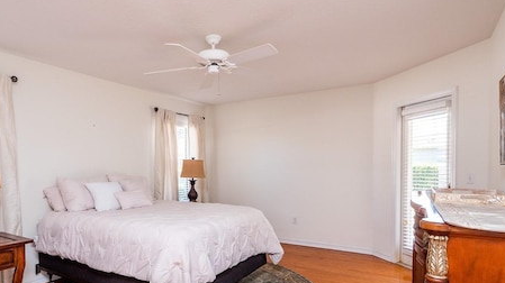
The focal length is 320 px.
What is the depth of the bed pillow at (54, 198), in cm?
352.1
